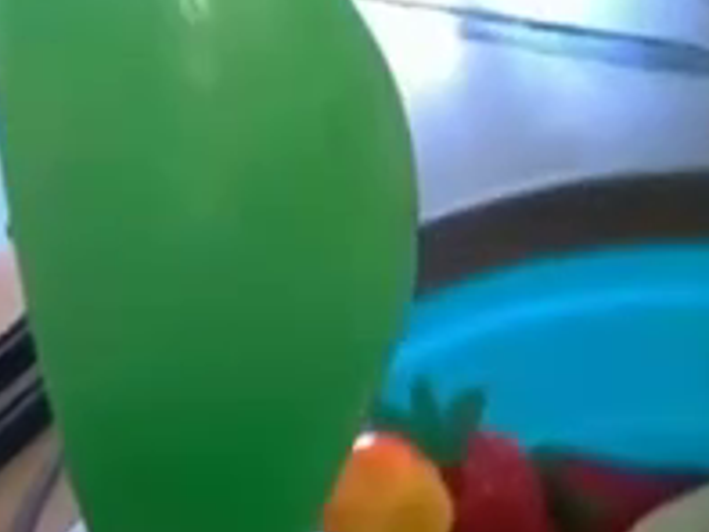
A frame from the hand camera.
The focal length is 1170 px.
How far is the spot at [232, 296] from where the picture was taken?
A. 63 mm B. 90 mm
A.
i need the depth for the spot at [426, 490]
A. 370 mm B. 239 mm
B.
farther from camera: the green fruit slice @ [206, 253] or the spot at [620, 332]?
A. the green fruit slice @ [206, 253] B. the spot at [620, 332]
B.
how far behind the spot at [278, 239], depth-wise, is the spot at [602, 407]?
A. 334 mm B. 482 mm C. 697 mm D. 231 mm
D.
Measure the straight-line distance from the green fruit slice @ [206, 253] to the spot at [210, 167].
5 mm
